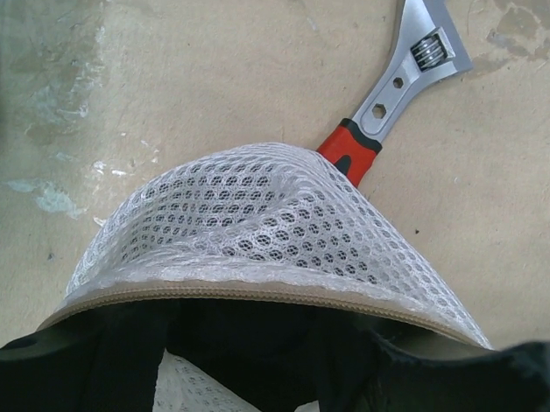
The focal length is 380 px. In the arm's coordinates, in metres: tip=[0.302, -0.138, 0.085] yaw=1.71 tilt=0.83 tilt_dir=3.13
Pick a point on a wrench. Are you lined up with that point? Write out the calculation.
Wrench: pixel (403, 89)
Spot straight below the gripper: (244, 269)
Offset right in the image ≈ 0.102 m
Offset up in the image ≈ 0.095 m
Image right, in the arm's axes = (cos(yaw), sin(yaw)) = (cos(1.71), sin(1.71)) = (-0.139, 0.990)
Image up, in the arm's axes = (-sin(yaw), cos(yaw)) = (-0.990, -0.139)
Move = offset right × image right + offset up × image up = 0.102 × (-0.139, 0.990) + 0.095 × (-0.990, -0.139) = (-0.108, 0.088) m
New position = tip + move = (0.302, -0.138) + (-0.108, 0.088) = (0.194, -0.050) m
Distance to move = √((-0.108)² + 0.088²) = 0.139 m
Lined up (within 0.02 m)? 0.139 ≥ 0.02, so no
